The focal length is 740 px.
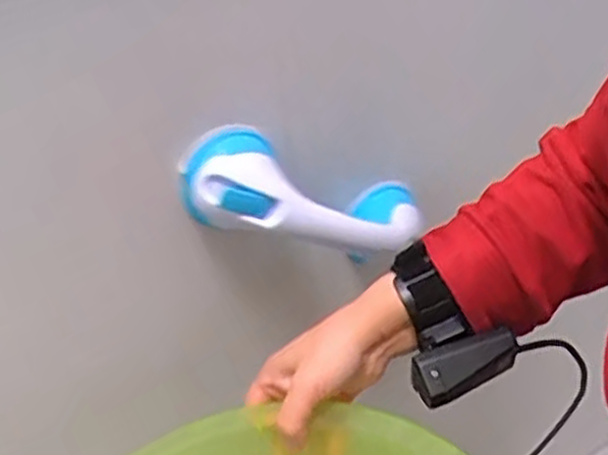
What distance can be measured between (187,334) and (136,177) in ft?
0.987

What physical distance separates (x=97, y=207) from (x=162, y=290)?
0.643 ft

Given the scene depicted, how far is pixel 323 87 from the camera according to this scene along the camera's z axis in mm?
707

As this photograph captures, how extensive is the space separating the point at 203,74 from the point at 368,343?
24.8 centimetres

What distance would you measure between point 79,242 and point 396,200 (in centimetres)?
30.3

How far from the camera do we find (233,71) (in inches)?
24.33

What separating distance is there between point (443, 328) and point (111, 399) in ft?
1.621

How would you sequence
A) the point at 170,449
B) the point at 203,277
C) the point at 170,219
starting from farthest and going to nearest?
the point at 203,277 → the point at 170,219 → the point at 170,449

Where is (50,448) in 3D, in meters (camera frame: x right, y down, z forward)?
(-0.285, 0.248, 0.825)

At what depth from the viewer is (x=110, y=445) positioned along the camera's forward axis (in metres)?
0.878

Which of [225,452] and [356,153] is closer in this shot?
[225,452]

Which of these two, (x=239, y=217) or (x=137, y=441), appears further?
(x=137, y=441)

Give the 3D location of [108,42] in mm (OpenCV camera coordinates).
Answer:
(-108, -102, 409)

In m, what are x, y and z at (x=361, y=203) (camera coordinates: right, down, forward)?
(0.056, -0.024, 0.723)

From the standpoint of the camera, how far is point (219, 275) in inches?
32.20

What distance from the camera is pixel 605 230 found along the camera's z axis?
1.510ft

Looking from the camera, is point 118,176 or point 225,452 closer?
point 225,452

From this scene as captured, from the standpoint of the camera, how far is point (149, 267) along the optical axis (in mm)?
739

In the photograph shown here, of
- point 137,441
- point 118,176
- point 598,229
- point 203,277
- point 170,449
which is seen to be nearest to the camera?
point 598,229

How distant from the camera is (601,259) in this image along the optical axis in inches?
18.23

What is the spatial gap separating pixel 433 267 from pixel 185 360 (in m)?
0.483

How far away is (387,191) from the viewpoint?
735mm

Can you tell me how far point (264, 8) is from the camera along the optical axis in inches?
24.04
